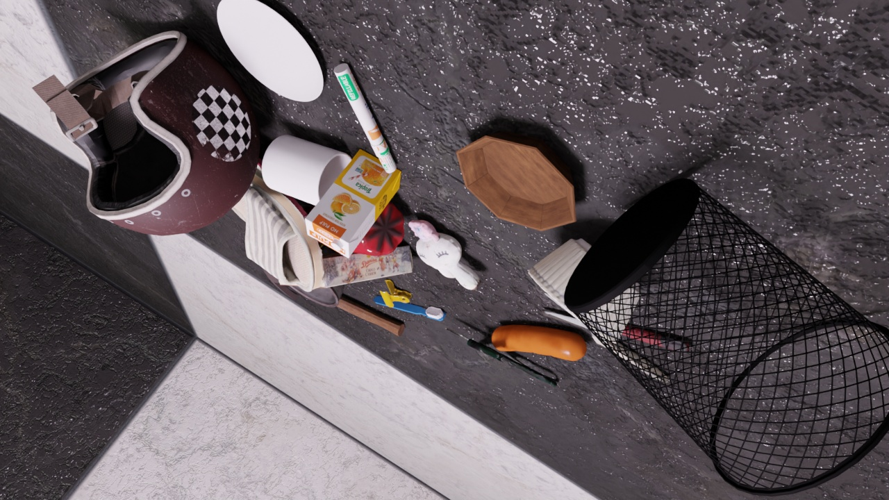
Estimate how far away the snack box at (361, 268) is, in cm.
92.8
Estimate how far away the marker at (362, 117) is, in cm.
70.1
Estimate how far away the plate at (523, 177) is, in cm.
63.2
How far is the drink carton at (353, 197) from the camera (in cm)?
75.9
